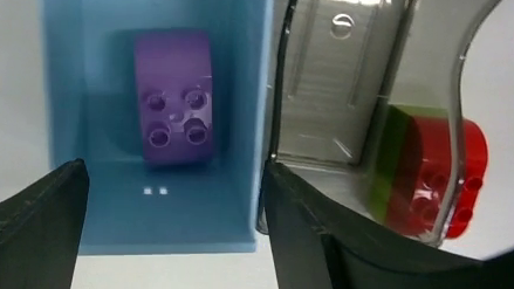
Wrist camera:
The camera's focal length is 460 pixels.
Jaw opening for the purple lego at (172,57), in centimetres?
3.0 centimetres.
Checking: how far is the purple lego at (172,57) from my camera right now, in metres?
0.191 metres.
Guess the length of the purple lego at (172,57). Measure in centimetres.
5.7 centimetres.
